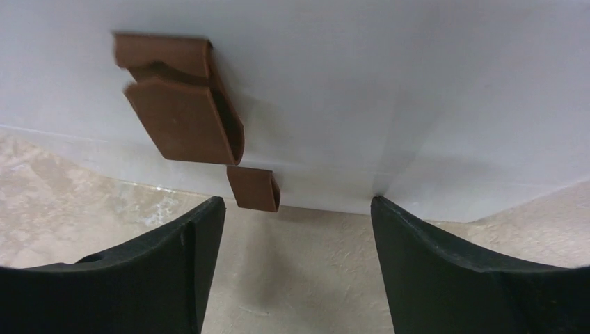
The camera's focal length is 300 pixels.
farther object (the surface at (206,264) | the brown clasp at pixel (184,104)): surface at (206,264)
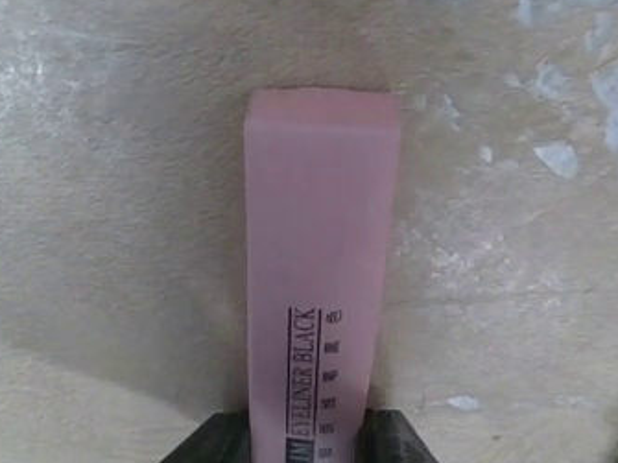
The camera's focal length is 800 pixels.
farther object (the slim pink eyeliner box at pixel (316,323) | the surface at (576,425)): surface at (576,425)
